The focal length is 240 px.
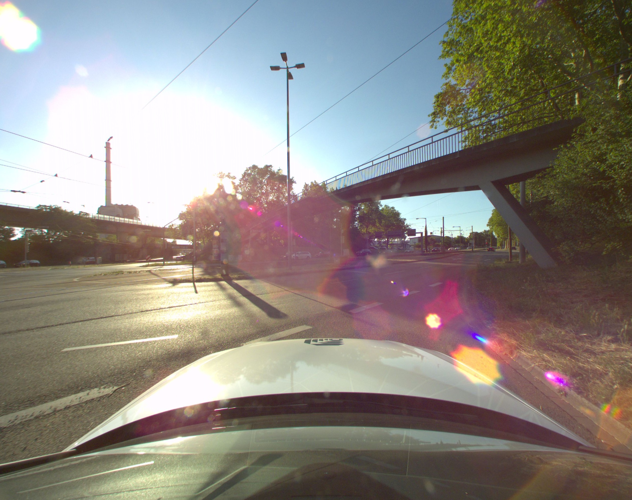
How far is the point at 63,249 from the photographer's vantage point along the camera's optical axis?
2618 inches

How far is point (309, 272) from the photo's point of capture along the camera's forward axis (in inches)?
618

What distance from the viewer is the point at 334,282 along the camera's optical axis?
11.4m

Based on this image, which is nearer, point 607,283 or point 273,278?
point 607,283

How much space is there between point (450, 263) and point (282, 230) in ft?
195

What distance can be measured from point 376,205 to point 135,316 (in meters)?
77.7

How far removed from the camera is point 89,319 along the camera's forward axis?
5.34 meters

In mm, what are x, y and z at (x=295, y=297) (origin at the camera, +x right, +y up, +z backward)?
(-827, -1587, -7770)

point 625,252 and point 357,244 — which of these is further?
point 357,244

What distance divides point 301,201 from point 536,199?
18.5 meters

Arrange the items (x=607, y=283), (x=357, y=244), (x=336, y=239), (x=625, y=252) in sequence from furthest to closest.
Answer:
(x=357, y=244), (x=336, y=239), (x=625, y=252), (x=607, y=283)

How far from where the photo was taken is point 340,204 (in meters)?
22.2

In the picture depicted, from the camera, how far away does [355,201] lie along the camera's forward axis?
67.2 feet

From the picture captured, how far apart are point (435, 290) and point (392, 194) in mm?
8768

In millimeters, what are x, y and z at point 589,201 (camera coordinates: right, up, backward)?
(6351, 1102, -5577)

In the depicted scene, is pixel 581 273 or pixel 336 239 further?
pixel 336 239

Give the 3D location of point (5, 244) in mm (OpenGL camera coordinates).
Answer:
(-74470, 934, -55920)

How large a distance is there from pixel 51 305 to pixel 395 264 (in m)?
23.0

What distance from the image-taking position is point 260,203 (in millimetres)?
54266

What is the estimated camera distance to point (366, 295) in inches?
322

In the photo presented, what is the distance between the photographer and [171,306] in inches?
260

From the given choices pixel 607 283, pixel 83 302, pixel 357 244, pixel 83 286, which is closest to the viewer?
pixel 607 283

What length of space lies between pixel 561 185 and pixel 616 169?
93 cm
